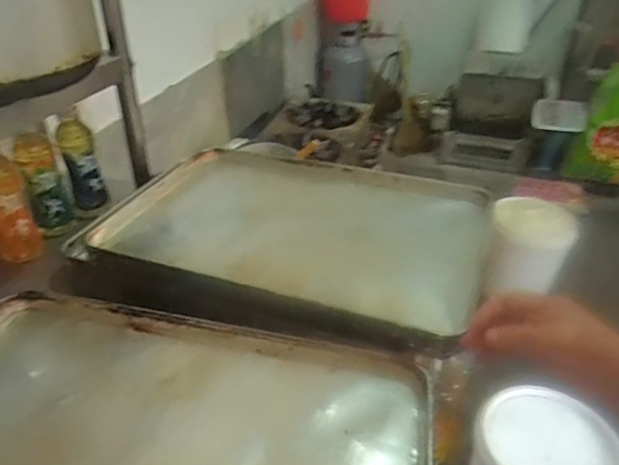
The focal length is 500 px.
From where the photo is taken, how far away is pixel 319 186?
36.03 inches

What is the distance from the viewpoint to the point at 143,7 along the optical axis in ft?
6.009

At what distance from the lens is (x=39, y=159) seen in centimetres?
86.9

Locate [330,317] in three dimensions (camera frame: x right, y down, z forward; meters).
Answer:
(0.028, 0.111, 0.650)

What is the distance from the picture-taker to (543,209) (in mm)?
1840

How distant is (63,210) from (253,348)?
20.03 inches

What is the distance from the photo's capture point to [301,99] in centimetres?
246.4

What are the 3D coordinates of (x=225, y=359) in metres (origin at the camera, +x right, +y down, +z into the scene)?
(-0.109, 0.164, 0.640)

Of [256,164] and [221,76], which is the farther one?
[221,76]

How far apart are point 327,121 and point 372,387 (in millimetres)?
1853

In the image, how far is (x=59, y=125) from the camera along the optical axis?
0.896 m

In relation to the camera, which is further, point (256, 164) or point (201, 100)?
point (201, 100)

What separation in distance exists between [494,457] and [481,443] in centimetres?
4.1

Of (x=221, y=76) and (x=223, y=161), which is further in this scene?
(x=221, y=76)

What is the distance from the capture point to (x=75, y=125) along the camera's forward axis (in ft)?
2.954

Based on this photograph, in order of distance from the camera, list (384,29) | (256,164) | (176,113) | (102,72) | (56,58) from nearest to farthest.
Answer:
1. (56,58)
2. (102,72)
3. (256,164)
4. (176,113)
5. (384,29)

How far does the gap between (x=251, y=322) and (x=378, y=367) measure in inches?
7.79

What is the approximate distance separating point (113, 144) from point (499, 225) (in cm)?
141.4

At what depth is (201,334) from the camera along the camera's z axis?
2.154 ft

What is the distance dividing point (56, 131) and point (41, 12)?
0.243m

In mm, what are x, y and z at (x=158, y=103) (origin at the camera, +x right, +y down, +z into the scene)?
(-473, -402, 1551)

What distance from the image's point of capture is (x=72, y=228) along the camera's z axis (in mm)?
973

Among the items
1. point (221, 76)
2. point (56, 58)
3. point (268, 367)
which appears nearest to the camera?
point (268, 367)
